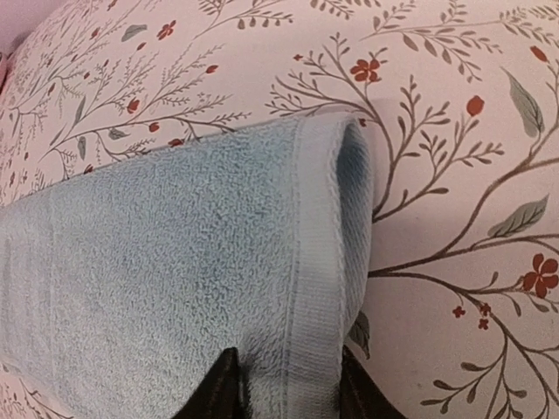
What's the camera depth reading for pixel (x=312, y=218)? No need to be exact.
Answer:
about 91 mm
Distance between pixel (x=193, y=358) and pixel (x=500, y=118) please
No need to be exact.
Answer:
about 153 mm
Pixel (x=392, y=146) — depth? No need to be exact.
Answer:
about 103 mm
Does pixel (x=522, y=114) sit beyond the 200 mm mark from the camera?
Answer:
no
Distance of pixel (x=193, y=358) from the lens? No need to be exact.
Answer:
about 105 mm
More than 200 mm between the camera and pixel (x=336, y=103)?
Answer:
no
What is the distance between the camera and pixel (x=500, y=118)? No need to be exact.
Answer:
about 90 mm
